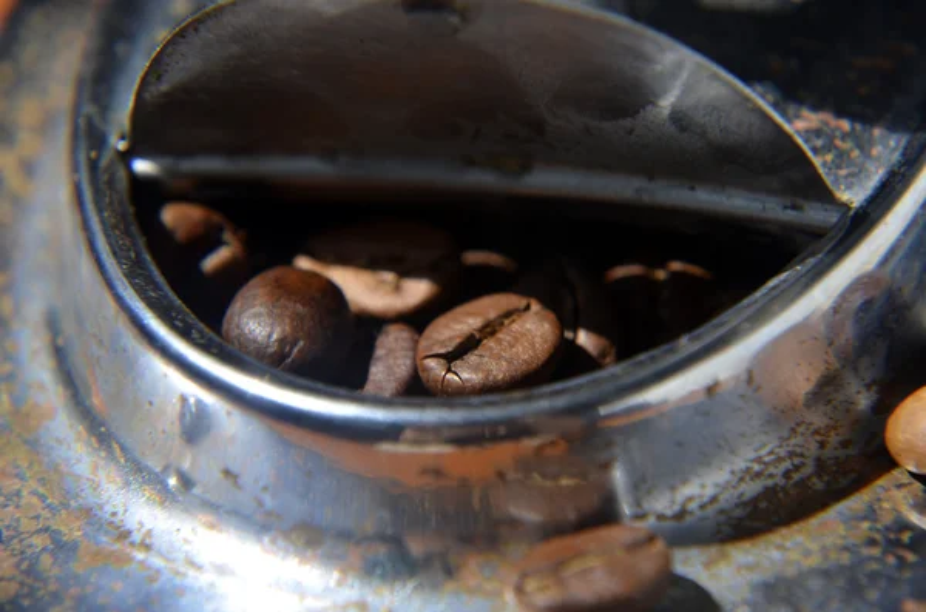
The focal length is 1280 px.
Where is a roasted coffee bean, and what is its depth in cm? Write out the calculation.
Pixel: (386, 265)
Endpoints: (295, 258), (459, 272)
Apparent size = sqrt((459 - 295)^2 + (272 - 258)^2) = 165 px
Physical size ≈ 1.2 cm
Depth = focal length * physical size / apparent size = 1280 * 1.2 / 165 = 9.3 cm
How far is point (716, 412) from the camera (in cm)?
7.5
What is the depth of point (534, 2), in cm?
7.6
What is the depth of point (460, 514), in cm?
7.5
